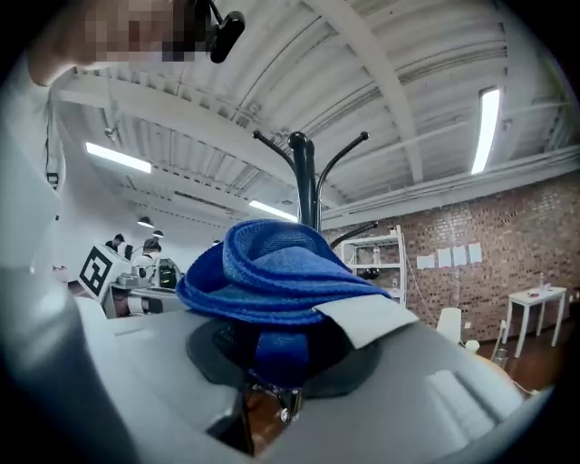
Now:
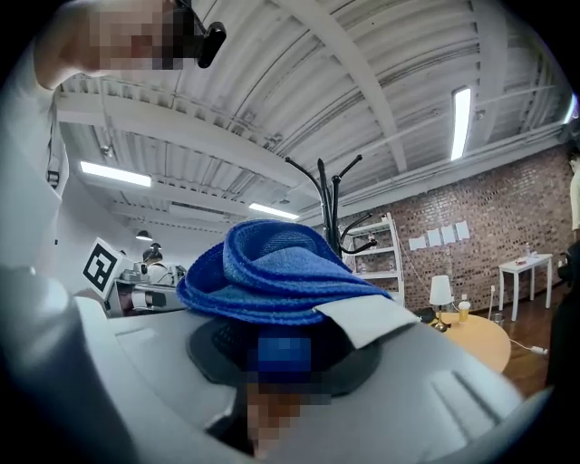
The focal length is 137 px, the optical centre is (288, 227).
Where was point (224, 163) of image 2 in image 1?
[228, 156]
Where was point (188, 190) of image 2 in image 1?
[191, 181]
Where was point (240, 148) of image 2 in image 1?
[245, 141]
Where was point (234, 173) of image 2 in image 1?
[238, 167]
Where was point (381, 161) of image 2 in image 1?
[396, 169]
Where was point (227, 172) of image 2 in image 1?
[231, 166]
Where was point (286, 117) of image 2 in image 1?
[294, 110]
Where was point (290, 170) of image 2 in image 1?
hidden
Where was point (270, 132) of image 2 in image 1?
[276, 126]
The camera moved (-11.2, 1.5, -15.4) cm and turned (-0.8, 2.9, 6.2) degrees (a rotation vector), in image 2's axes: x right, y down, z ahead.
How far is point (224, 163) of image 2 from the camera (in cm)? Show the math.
Match in image 1: (228, 156)
Lens distortion: too large to triangulate
Depth by eye ~ 197.5 cm
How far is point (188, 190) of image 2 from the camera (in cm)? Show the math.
Match in image 1: (191, 181)
Lens distortion: too large to triangulate
Depth by eye ~ 253.8 cm
